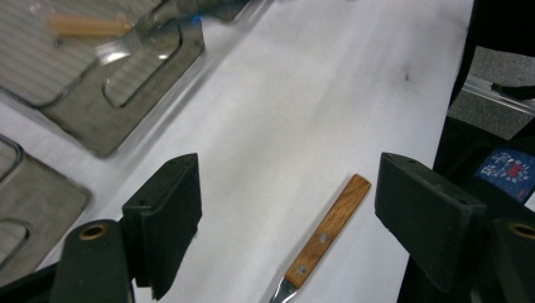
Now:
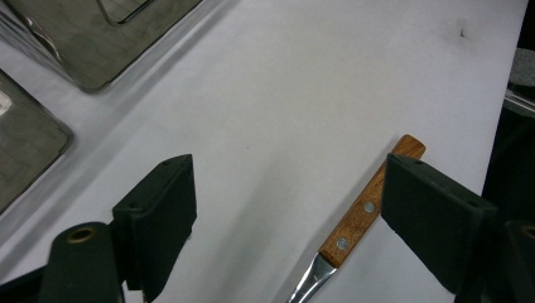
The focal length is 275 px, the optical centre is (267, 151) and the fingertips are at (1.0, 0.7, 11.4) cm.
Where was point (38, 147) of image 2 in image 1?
[66, 207]
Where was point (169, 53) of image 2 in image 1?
[162, 118]
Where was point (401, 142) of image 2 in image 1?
[351, 181]
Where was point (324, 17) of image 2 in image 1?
[290, 73]
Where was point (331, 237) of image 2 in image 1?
[294, 264]
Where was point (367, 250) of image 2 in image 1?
[321, 276]
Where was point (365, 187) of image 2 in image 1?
[321, 221]
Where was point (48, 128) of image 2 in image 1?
[73, 193]
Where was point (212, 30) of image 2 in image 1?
[196, 95]
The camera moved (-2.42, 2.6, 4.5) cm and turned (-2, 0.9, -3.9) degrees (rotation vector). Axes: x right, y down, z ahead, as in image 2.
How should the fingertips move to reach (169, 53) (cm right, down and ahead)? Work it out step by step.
Match in image 1: (162, 118)
Lens distortion: small
Corrected for the turn = (162, 118) rotated by (2, -0.9, 3.9) degrees = (159, 101)
Parallax in y = 101 - 53 = 48 px
Pixels from centre = 101 - 151 = -50 px
Depth = (focal length * move down - pixels from centre * move ahead) / parallax = (275 * 2.6 - (-50) * 4.5) / 48 = (715 - (-225)) / 48 = 940 / 48 = 19.6 cm
Right of the camera = (x - centre x) * depth / focal length = (169 - 267) * 19.6 / 275 = -7.0 cm
Down from the camera = (y - centre y) * depth / focal length = (53 - 151) * 19.6 / 275 = -7.0 cm
Offset = (right, down, depth) - fingertips = (-7.0, -7.0, 19.6) - (1.0, 0.7, 11.4) = (-8.0, -7.7, 8.2) cm
Is that point where the fingertips would close? no
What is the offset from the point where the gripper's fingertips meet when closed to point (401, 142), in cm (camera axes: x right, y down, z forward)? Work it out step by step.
Match in image 1: (351, 181)
Lens distortion: small
Corrected for the turn = (351, 181) rotated by (2, -0.9, 3.9) degrees = (344, 177)
Parallax in x = 344 - 401 = -57 px
Pixels from centre = 344 - 267 = 77 px
Depth = (focal length * move right - pixels from centre * move ahead) / parallax = (275 * (-2.42) - 77 * 4.5) / (-57) = (-665.5 - 346.5) / (-57) = -1012 / (-57) = 17.8 cm
Right of the camera = (x - centre x) * depth / focal length = (401 - 267) * 17.8 / 275 = 8.7 cm
Down from the camera = (y - centre y) * depth / focal length = (142 - 151) * 17.8 / 275 = -0.6 cm
Offset = (right, down, depth) - fingertips = (8.7, -0.6, 17.8) - (1.0, 0.7, 11.4) = (7.7, -1.3, 6.4) cm
Is that point where the fingertips would close? no
